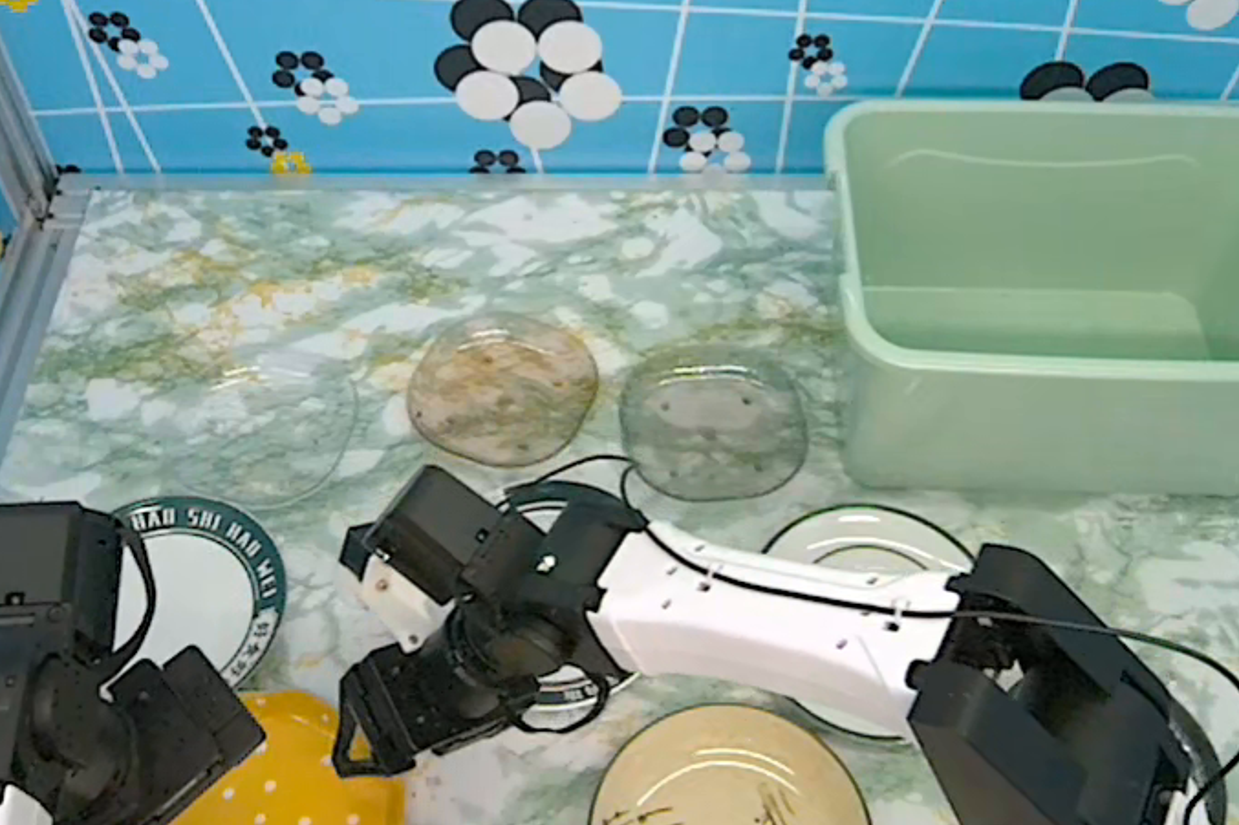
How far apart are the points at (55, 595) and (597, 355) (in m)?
0.58
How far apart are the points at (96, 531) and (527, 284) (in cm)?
58.9
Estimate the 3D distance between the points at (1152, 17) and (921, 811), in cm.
67.5
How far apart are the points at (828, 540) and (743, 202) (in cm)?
35.4
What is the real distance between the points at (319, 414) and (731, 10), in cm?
47.7
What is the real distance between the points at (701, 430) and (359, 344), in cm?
29.4
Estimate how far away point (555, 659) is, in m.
0.67
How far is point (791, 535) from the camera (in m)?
0.98
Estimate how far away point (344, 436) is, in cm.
104.5
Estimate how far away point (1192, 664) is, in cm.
93.8
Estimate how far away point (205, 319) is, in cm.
113.6
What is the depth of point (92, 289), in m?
1.16
